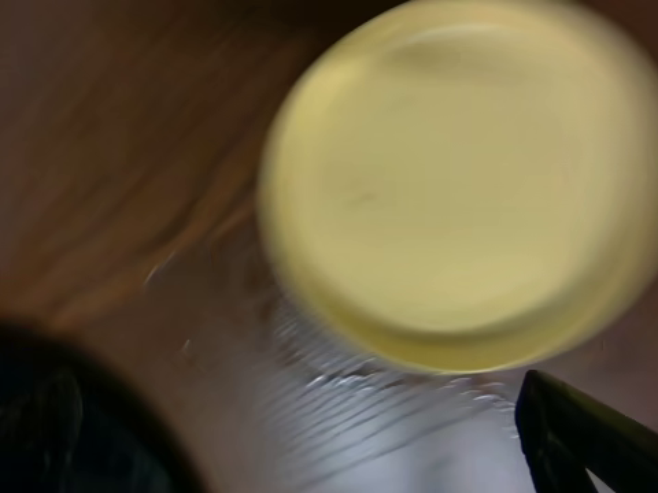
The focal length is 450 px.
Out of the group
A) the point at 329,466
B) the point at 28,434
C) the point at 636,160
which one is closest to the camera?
the point at 28,434

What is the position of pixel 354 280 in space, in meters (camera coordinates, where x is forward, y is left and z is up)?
(0.251, -0.014, -0.019)

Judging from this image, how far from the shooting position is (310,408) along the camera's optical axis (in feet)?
0.87

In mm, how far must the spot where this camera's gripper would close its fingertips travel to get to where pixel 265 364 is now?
177

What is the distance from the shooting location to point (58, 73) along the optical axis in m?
0.25

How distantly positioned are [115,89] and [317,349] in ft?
0.63

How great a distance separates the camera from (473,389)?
253mm

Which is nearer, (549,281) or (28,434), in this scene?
(28,434)

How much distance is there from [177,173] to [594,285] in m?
0.23

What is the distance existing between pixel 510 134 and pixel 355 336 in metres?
0.13

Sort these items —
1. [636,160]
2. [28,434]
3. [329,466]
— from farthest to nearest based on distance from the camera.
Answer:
[329,466] > [636,160] > [28,434]

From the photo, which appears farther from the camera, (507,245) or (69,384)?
(507,245)

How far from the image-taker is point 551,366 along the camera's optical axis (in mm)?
246

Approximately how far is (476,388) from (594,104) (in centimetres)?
15.7

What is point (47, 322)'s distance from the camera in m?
0.28

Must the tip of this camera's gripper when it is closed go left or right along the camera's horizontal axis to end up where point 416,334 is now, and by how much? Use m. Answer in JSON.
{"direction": "right", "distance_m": 0.056}

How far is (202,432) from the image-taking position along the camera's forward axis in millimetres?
276

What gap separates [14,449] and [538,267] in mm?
235

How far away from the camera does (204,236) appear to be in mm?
257

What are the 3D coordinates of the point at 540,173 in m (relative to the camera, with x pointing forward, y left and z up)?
(0.233, -0.106, 0.037)

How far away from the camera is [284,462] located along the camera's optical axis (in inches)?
10.73

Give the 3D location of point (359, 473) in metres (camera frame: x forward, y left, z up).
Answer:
(0.268, -0.018, -0.136)

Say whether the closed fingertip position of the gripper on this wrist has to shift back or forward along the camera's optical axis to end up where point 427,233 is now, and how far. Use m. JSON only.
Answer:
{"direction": "forward", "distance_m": 0.148}

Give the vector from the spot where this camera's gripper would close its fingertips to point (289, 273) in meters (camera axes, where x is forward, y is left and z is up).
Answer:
(0.161, 0.015, 0.019)

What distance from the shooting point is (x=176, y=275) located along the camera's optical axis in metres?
0.26

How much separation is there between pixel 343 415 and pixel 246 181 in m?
0.15
